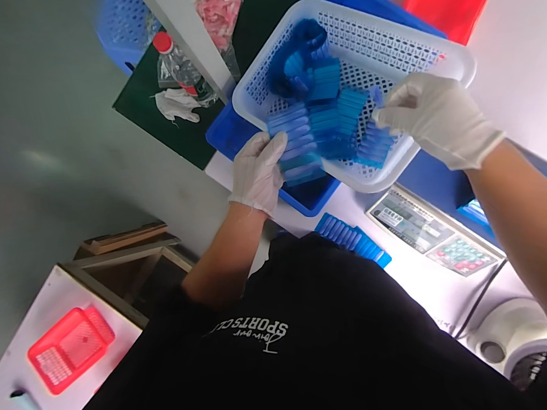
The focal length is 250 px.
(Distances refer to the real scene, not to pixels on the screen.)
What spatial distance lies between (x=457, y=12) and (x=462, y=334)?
0.78 meters

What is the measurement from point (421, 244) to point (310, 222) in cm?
25.9

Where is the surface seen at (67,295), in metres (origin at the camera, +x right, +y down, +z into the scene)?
(-0.629, 0.278, 0.749)

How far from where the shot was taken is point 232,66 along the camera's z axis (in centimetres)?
65.8

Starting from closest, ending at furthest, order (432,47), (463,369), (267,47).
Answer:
(463,369), (432,47), (267,47)

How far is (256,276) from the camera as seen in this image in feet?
1.79

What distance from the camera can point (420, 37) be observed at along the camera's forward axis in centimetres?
39.6

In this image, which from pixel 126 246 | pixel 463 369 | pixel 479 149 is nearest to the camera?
pixel 479 149

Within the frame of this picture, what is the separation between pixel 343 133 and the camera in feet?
1.57

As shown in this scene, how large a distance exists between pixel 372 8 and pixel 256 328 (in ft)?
2.10

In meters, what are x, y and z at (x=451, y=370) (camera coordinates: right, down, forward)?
(0.230, 0.214, 0.317)

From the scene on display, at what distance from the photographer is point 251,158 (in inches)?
12.22

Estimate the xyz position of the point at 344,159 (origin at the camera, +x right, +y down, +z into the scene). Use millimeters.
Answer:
(141, -90, 488)

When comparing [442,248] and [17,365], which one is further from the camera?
[17,365]

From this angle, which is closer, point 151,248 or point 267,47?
point 267,47

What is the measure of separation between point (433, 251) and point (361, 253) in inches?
5.96

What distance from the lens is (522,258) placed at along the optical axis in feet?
0.86

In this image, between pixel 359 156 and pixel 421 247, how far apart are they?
26.9 cm

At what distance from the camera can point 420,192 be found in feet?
1.65

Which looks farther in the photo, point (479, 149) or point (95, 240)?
point (95, 240)

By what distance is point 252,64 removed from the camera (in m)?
0.50

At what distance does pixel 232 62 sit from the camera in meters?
0.66

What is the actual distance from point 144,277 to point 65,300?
610 millimetres
